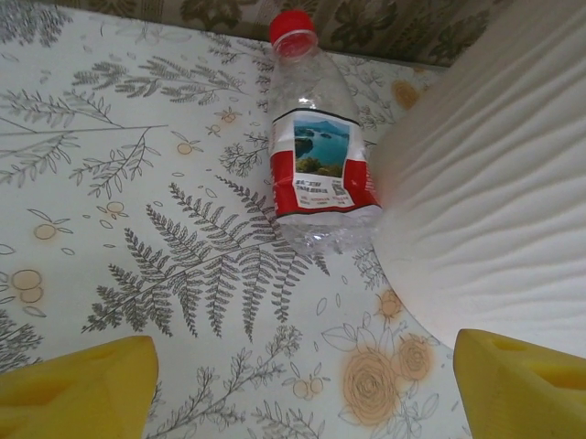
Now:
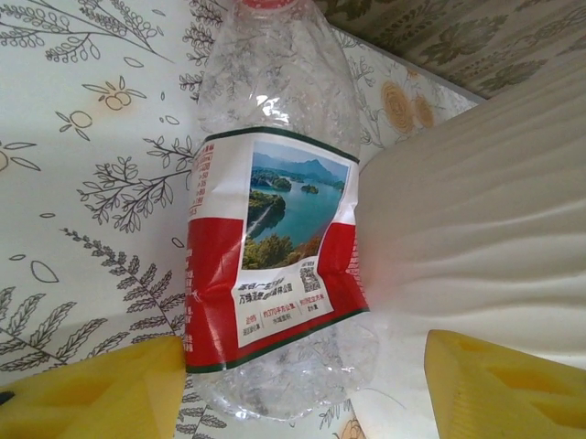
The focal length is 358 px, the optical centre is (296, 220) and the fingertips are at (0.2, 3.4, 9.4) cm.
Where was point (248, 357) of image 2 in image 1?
[304, 213]
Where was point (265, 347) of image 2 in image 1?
[313, 212]
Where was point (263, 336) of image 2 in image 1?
[312, 208]
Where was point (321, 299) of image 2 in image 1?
[347, 199]
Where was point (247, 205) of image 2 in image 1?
[294, 143]
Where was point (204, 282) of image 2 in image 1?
[278, 178]
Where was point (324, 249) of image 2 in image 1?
[346, 175]
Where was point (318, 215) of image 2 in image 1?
[333, 150]
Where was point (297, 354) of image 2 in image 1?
[333, 222]
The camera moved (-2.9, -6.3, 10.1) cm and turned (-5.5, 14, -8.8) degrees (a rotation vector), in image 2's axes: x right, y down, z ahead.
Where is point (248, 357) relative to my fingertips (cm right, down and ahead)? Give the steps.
In image 1: (304, 213)
Lens distortion: small
Corrected for the turn = (304, 213) rotated by (5.5, -14, 8.8) degrees = (219, 172)
Parallax in y = 172 - 357 = -185 px
Pixels from centre = 172 - 220 = -48 px
Depth = (focal length × move down - pixels from centre × move ahead) / parallax = (358 × (-6.3) - (-48) × 10.1) / (-185) = (-2255.4 - (-484.8)) / (-185) = -1770.6 / (-185) = 9.6 cm
Right of the camera = (x - centre x) × depth / focal length = (248 - 296) × 9.6 / 358 = -1.3 cm
Down from the camera = (y - centre y) × depth / focal length = (357 - 220) × 9.6 / 358 = 3.7 cm
From the fingertips = (right, down, depth) - fingertips = (-1.3, 3.7, 9.6) - (0.2, 3.4, 9.4) = (-1.5, 0.3, 0.2) cm
If I closed now, would that point be between the fingertips? yes
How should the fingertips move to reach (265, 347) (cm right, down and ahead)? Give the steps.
In image 1: (313, 212)
Lens distortion: small
Corrected for the turn = (313, 212) rotated by (5.5, -14, 8.8) degrees = (228, 173)
Parallax in y = 173 - 347 = -174 px
Pixels from centre = 173 - 220 = -47 px
Depth = (focal length × move down - pixels from centre × move ahead) / parallax = (358 × (-6.3) - (-47) × 10.1) / (-174) = (-2255.4 - (-474.7)) / (-174) = -1780.7 / (-174) = 10.2 cm
Right of the camera = (x - centre x) × depth / focal length = (265 - 296) × 10.2 / 358 = -0.9 cm
Down from the camera = (y - centre y) × depth / focal length = (347 - 220) × 10.2 / 358 = 3.6 cm
From the fingertips = (right, down, depth) - fingertips = (-0.9, 3.6, 10.2) - (0.2, 3.4, 9.4) = (-1.1, 0.2, 0.8) cm
If I closed now, would that point be between the fingertips? maybe
